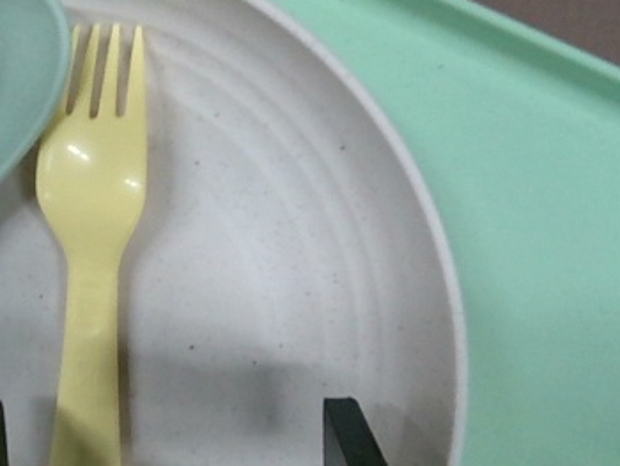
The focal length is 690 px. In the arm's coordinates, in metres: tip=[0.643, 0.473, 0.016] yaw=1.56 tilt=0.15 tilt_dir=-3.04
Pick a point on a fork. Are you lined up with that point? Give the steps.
Fork: at (91, 333)
Where the gripper would land: (167, 414)
Gap right in the image ~ -0.017 m
Gap up in the image ~ 0.023 m
Image right, in the arm's axes = (cos(yaw), sin(yaw)) = (cos(1.56), sin(1.56)) = (0.011, 1.000)
Image up, in the arm's axes = (-sin(yaw), cos(yaw)) = (-1.000, 0.011)
Move = gap right * image right + gap up * image up = -0.017 * (0.011, 1.000) + 0.023 * (-1.000, 0.011) = (-0.023, -0.017) m
New position = tip + move = (0.643, 0.473) + (-0.023, -0.017) = (0.620, 0.456) m
Length of the move = sqrt((-0.023)**2 + (-0.017)**2) = 0.029 m
Lined up (within 0.02 m)? 0.029 >= 0.02, so no
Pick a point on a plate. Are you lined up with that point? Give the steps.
Plate: at (312, 280)
Where the gripper would land: (167, 414)
Gap right in the image ~ 0.037 m
Gap up in the image ~ 0.033 m
Image right, in the arm's axes = (cos(yaw), sin(yaw)) = (cos(1.56), sin(1.56)) = (0.011, 1.000)
Image up, in the arm's axes = (-sin(yaw), cos(yaw)) = (-1.000, 0.011)
Move = gap right * image right + gap up * image up = 0.037 * (0.011, 1.000) + 0.033 * (-1.000, 0.011) = (-0.033, 0.037) m
New position = tip + move = (0.643, 0.473) + (-0.033, 0.037) = (0.610, 0.510) m
Length of the move = sqrt((-0.033)**2 + 0.037**2) = 0.050 m
Lined up (within 0.02 m)? 0.050 >= 0.02, so no
